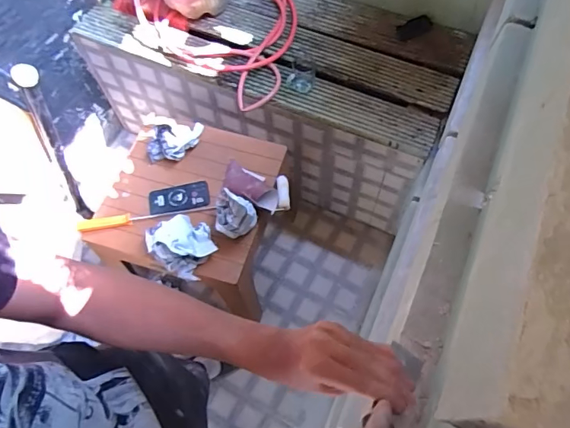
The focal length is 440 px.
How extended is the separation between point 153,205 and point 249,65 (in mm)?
507

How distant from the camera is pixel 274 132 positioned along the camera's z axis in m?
1.433

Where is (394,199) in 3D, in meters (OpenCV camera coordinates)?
(0.371, -0.048, 1.466)

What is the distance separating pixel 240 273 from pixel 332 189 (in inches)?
22.51

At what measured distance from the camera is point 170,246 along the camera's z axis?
3.546ft

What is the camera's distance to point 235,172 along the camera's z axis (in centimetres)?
125.7

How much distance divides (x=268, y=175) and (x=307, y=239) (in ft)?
1.495

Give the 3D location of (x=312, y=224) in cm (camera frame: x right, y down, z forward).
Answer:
(10.7, 4.0, 170.1)

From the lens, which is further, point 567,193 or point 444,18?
point 444,18

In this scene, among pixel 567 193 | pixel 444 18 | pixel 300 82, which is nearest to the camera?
pixel 567 193

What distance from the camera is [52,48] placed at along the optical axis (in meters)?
1.341

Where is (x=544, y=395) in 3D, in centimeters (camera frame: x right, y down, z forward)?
(10.0, 7.0, 16.5)

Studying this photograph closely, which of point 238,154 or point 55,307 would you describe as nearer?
point 55,307

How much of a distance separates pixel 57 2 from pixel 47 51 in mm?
142

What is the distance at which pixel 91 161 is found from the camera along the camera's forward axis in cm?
175.4

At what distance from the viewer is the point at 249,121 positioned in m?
1.424

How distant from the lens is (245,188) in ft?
3.937

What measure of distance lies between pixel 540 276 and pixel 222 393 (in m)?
1.411

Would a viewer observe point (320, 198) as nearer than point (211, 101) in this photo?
No

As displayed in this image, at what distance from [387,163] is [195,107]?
663 mm

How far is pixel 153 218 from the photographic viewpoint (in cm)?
120.0

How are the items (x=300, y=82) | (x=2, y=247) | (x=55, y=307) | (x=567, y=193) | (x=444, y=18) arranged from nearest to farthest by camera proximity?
(x=567, y=193)
(x=2, y=247)
(x=55, y=307)
(x=300, y=82)
(x=444, y=18)

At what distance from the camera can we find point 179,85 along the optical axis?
1.416 m
